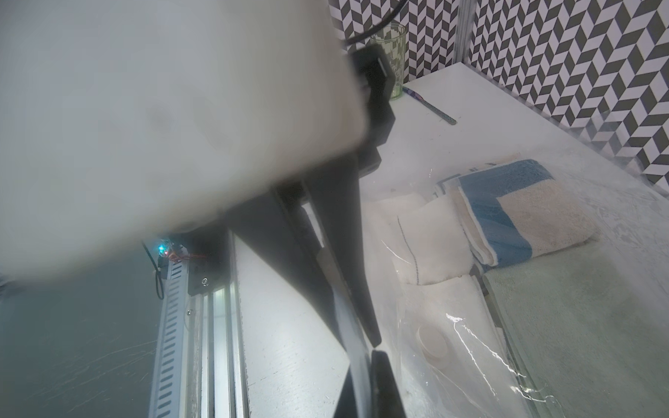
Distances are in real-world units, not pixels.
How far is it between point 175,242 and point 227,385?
0.860ft

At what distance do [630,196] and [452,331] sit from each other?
38.7 centimetres

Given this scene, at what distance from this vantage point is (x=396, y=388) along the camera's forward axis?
0.07 m

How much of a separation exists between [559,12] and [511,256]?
1.455 feet

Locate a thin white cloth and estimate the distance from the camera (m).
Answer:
(422, 239), 0.395 m

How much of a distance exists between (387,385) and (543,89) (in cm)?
68.3

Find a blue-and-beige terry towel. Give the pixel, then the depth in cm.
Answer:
(518,213), 39.8 cm

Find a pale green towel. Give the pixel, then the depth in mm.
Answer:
(596, 335), 285 mm

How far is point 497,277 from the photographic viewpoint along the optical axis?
342mm

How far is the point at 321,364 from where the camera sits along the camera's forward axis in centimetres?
32.6

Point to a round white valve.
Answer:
(433, 341)

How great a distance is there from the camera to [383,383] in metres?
0.07

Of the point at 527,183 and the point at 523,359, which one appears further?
the point at 527,183

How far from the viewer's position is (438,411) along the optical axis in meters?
0.27

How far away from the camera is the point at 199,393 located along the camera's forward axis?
1.085 ft

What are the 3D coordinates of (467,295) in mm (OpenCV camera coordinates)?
(183, 111, 333)

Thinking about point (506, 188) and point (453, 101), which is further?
point (453, 101)

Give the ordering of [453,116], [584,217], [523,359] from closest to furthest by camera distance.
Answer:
[523,359] < [584,217] < [453,116]

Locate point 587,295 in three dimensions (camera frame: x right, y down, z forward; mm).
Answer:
(333, 107, 312)

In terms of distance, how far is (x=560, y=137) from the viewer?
0.50 meters

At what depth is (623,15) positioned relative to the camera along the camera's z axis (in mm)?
369
